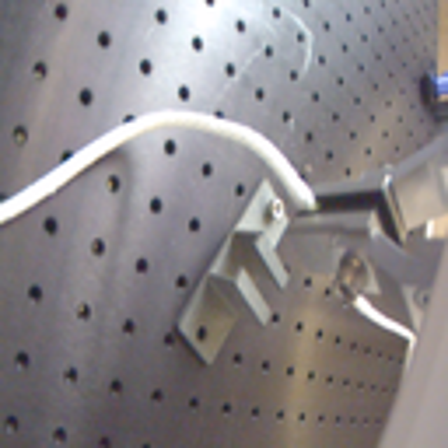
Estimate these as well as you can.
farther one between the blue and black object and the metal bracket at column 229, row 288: the blue and black object
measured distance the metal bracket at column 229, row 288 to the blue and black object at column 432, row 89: 31.8 centimetres
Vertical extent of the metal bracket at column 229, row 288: 3.0 centimetres
